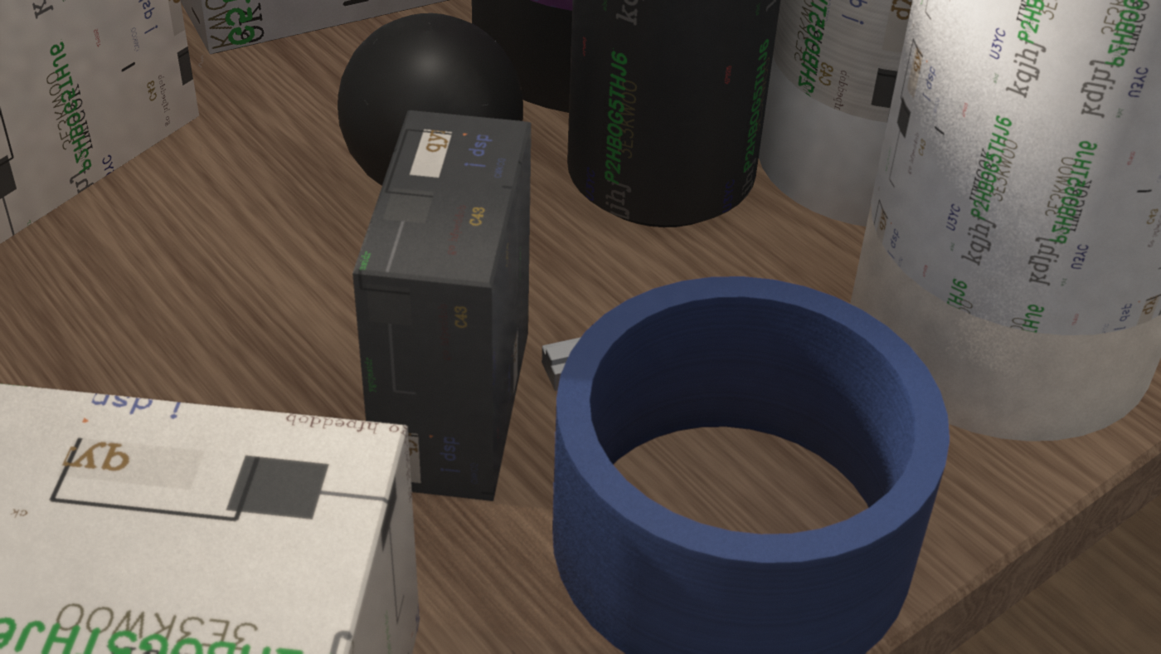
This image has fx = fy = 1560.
Tell me how far into the scene pixel (886,63) sits, measured from the camera. (Unit: millimetres) -> About 448 mm
If I'm looking through this camera, how far away is pixel (867,306)? (Unit: millimetres) -> About 437 mm
i need the depth for the ball near (421,80)
(Unit: millimetres) -> About 450 mm
What's the depth to pixel (677,549)? (Unit: millimetres) -> About 335 mm
Using depth, how far is the box near (448,296) from the ball near (421,80)? (Unit: millimetres) -> About 117 mm
Looking at this photo, what's the depth of the box near (448,296)? (Unit: millimetres) -> About 354 mm
